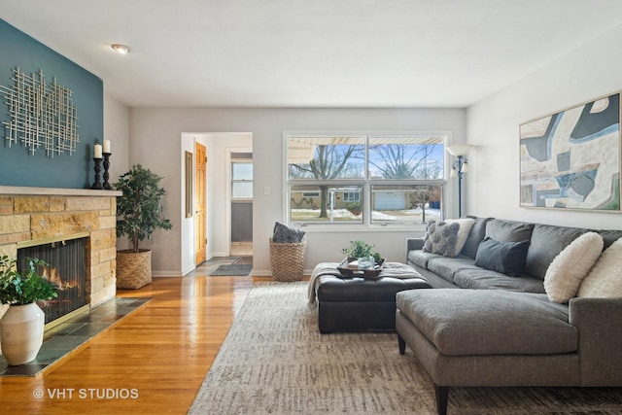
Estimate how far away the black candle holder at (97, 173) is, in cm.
389.6
